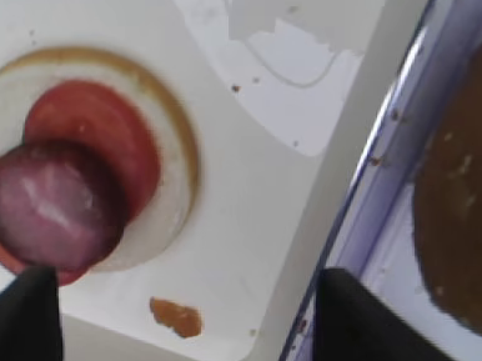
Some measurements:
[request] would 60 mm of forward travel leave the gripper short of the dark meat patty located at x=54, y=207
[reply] Yep.
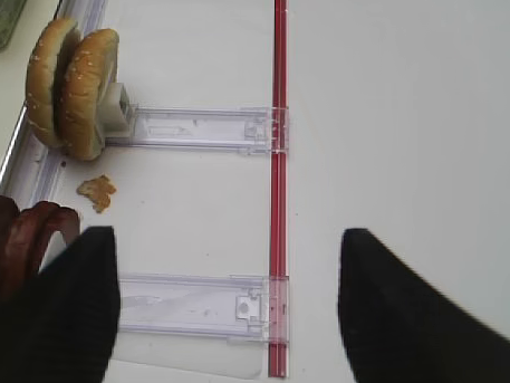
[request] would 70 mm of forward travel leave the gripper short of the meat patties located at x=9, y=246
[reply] Yep.
